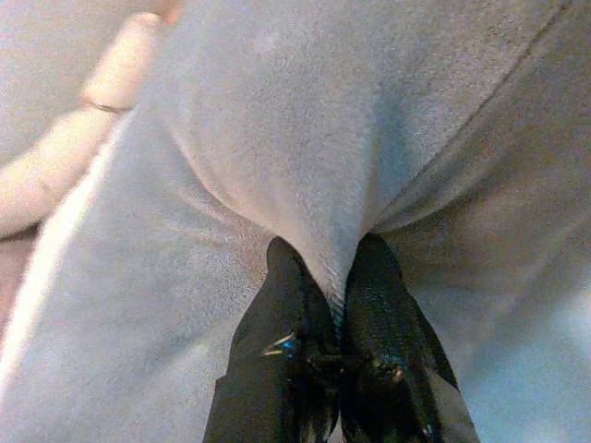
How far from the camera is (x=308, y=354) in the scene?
0.061 metres

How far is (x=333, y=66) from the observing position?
71mm

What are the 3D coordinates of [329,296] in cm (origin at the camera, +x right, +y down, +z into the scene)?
(0.6, 1.4, 6.9)

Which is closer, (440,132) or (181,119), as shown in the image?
(440,132)

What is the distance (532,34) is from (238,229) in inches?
3.37

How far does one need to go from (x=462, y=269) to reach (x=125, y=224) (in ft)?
0.371

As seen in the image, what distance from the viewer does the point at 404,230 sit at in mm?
93

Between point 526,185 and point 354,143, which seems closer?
point 354,143

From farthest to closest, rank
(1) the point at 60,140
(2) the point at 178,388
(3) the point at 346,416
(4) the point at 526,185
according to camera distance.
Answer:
(1) the point at 60,140 → (2) the point at 178,388 → (4) the point at 526,185 → (3) the point at 346,416

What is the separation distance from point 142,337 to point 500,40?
0.412 feet

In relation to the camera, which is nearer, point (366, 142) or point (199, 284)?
point (366, 142)

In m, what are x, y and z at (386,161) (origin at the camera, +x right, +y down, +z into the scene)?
(0.018, -0.011, 0.071)

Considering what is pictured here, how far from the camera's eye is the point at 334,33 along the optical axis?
2.81 inches

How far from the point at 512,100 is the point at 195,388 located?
10.9 cm

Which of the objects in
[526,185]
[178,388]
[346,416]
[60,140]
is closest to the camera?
[346,416]

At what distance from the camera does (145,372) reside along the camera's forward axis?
0.392ft

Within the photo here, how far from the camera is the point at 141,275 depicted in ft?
0.427

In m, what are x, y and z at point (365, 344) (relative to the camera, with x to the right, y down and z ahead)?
(0.012, 0.020, 0.061)

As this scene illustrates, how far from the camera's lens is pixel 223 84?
8.7 centimetres

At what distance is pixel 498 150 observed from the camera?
8.1cm

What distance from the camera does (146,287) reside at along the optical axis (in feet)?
0.421

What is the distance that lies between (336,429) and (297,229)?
3.7 centimetres
